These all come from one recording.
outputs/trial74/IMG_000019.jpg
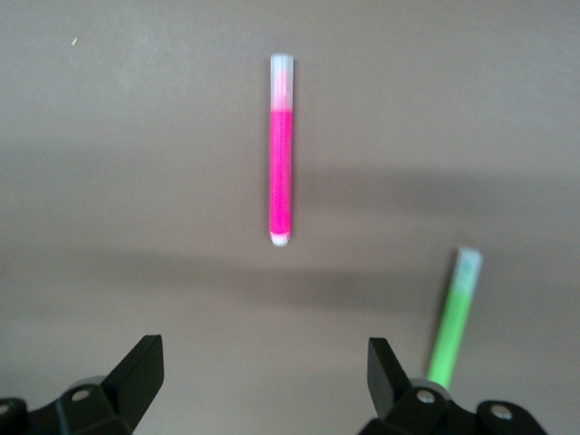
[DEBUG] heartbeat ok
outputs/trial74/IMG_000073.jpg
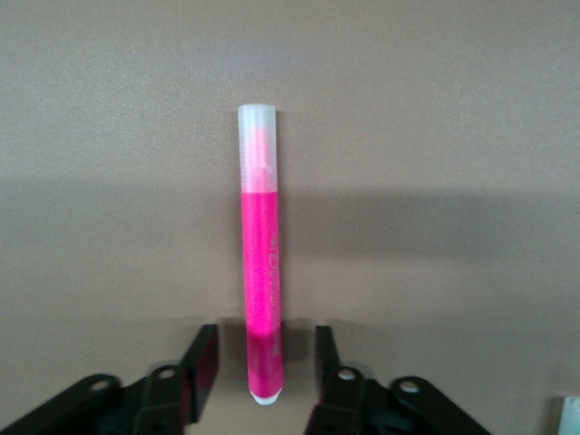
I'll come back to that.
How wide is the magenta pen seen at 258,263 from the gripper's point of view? Approximately 1.5 cm.
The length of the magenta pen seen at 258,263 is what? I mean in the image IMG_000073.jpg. Approximately 13.1 cm.
